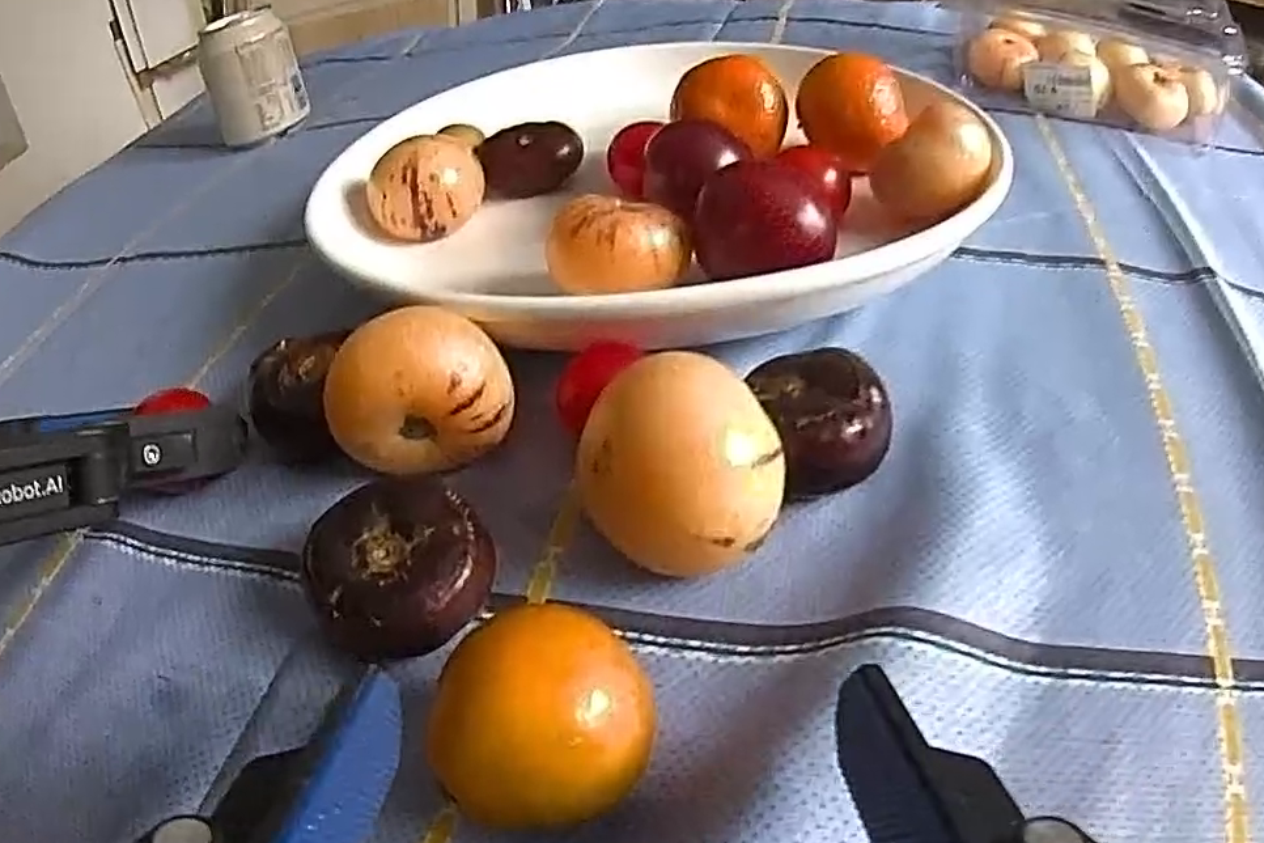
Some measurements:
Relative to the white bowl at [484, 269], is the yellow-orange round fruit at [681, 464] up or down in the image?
down
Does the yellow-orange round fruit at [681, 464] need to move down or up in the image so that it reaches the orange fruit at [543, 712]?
down
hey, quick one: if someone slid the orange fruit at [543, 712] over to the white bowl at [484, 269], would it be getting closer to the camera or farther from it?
farther
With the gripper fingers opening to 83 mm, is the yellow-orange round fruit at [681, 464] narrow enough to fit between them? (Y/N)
Y
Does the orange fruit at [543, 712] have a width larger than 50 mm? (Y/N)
N
